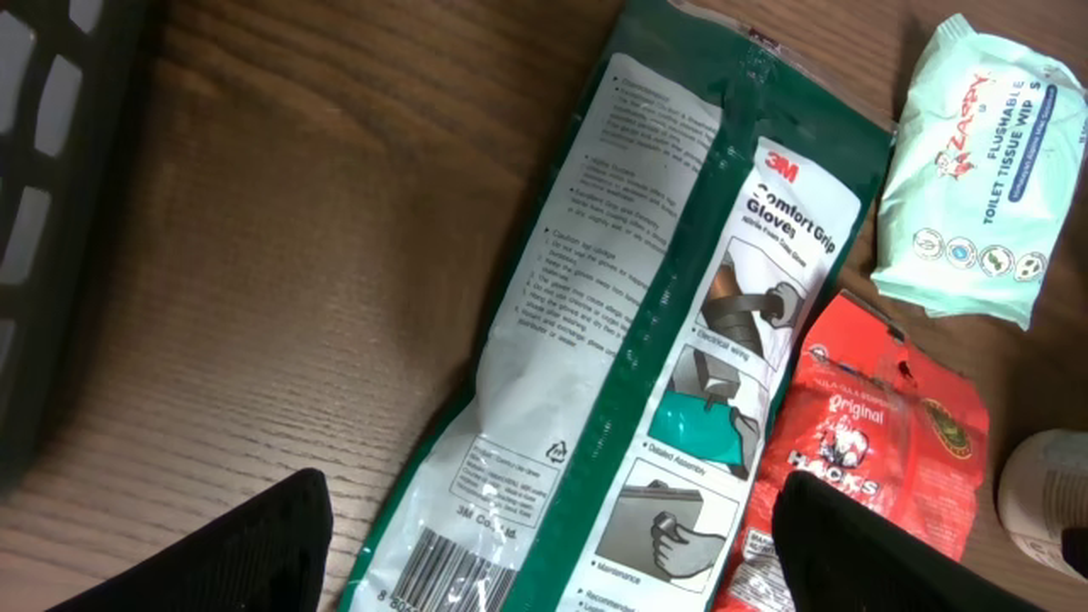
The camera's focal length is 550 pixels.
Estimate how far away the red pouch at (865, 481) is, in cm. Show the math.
Actual size ≈ 9.2 cm
Endpoints: (767, 447), (973, 518)
Apparent size = √((973 − 767)² + (518 − 447)²) = 218 px
Depth = focal length × actual size ÷ apparent size = 550 × 9.2 ÷ 218 = 23.2 cm
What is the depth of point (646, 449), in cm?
20.1
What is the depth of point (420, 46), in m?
0.220
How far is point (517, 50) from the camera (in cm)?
22.8
